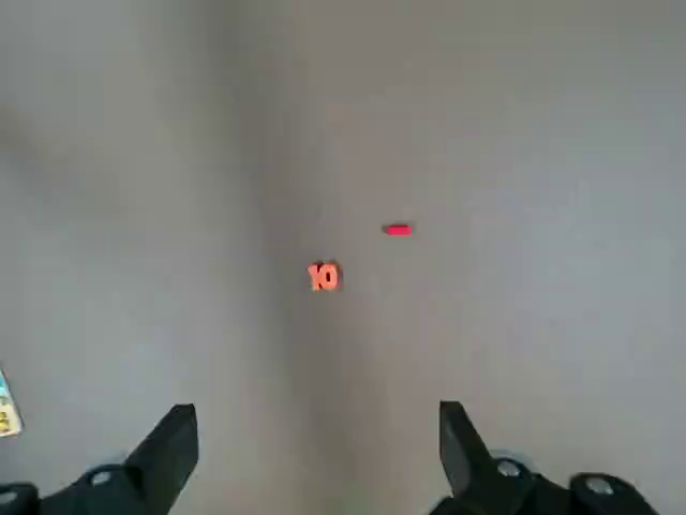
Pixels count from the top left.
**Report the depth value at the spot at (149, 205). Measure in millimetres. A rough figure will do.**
607

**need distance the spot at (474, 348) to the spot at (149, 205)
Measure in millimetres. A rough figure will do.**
528

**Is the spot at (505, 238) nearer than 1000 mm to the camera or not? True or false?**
True

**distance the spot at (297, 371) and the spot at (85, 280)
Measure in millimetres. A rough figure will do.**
353

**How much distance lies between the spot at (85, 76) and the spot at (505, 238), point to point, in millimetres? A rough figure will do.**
638

